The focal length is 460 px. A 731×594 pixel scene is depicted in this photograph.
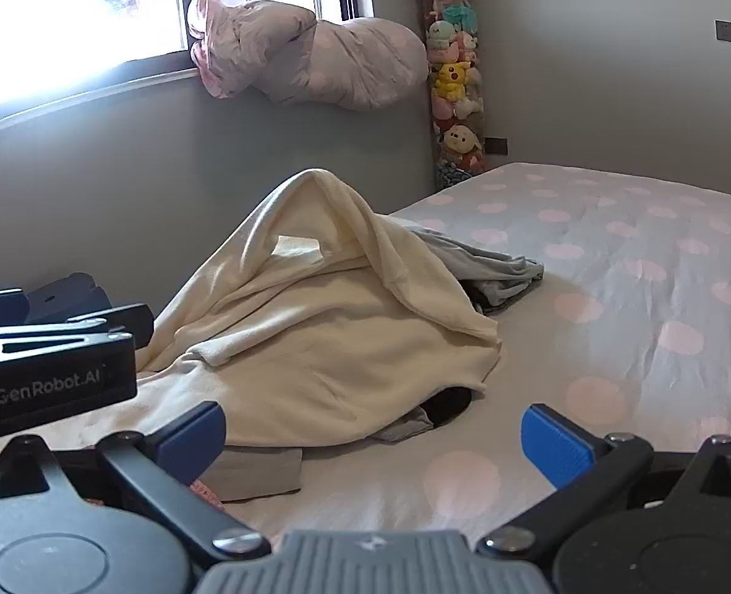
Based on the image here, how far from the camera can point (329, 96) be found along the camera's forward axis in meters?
1.591

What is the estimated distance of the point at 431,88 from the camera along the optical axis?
6.927 ft

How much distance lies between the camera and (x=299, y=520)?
33.9cm

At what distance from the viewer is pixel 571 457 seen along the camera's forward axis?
0.315 feet

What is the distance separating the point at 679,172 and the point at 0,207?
2476mm

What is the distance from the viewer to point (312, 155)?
1754 millimetres

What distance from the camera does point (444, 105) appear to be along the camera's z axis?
2.099m

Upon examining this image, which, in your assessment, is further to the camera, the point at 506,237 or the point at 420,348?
the point at 506,237

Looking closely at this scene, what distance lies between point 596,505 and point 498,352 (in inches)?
16.25

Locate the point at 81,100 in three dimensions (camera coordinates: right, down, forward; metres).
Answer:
(-0.822, -0.562, 1.060)

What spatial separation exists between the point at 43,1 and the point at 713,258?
6.351 feet

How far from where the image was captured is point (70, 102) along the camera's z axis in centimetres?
103.7

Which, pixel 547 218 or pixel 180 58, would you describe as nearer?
pixel 547 218

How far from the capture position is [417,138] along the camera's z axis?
2.187 m

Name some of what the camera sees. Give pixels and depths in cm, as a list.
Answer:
- spotted bed (662,313): 55.3 cm

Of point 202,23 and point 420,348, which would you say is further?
point 202,23

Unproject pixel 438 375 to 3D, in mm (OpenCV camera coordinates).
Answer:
(67, 73, 424)

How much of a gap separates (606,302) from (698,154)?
1551mm
